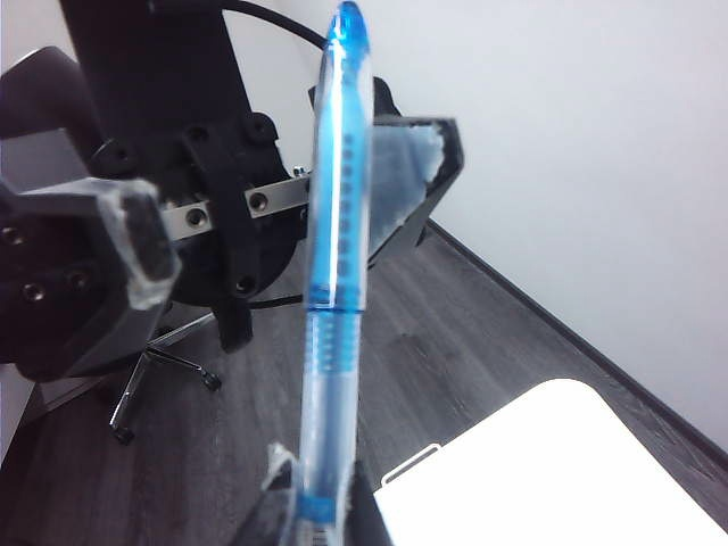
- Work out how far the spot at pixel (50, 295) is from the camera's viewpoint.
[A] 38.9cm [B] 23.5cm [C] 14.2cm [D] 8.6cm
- C
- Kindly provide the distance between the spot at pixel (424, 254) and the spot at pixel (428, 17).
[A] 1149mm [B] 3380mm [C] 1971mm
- A
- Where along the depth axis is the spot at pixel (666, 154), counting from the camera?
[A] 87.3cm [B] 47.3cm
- A
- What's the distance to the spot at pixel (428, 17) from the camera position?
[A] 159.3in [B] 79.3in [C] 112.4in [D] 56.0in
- D
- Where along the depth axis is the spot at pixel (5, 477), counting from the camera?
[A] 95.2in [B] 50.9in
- A
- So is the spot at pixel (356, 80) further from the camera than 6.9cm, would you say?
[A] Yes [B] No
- A
